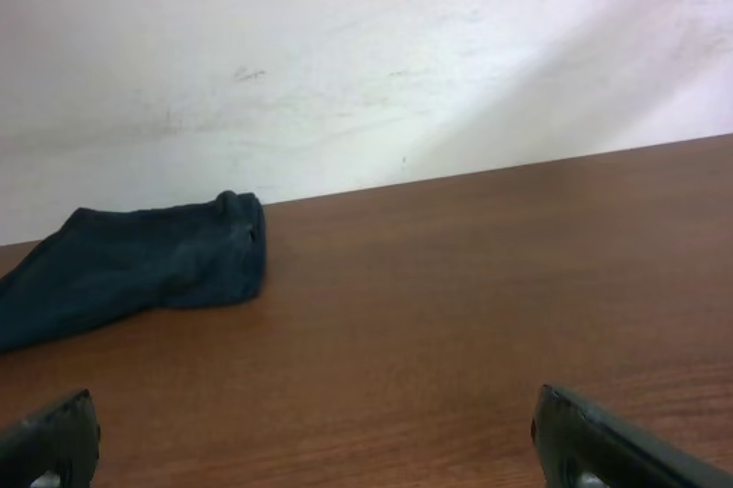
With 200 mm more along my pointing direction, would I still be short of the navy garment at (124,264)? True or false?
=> True.
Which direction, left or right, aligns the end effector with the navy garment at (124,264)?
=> Left.
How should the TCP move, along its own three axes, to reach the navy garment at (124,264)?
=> Left by 203 mm, down by 145 mm and forward by 344 mm.
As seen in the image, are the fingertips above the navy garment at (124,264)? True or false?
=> False.
